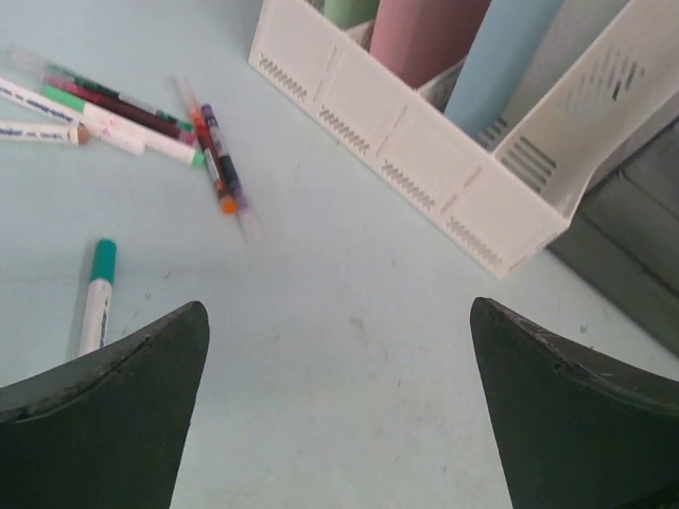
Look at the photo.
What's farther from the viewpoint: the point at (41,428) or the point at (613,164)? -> the point at (613,164)
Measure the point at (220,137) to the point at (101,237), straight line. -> approx. 0.133 meters
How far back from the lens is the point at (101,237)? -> approx. 0.299 meters
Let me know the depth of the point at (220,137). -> approx. 0.383 meters
